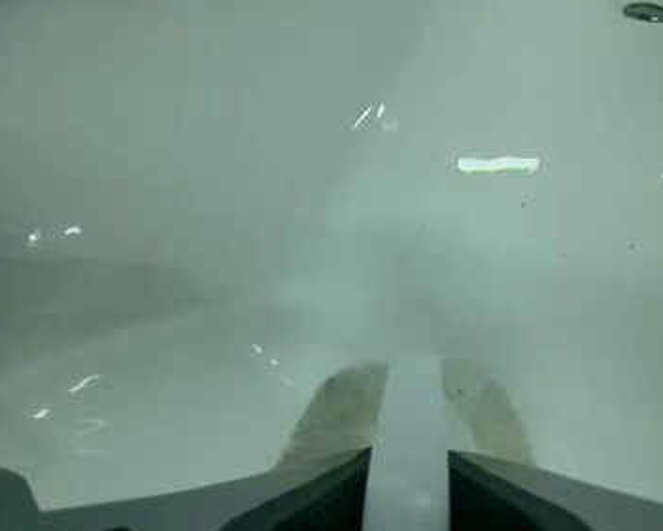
1. Give the depth of the spot at pixel (316, 106) relative to the camera. Roughly is fine.
about 341 millimetres
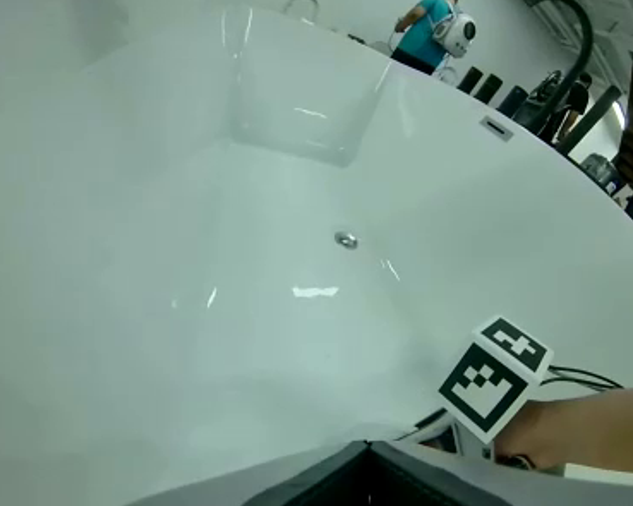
2. Give the depth of the small metal drain @ (347, 240) relative to the camera. Roughly is fine.
about 689 millimetres
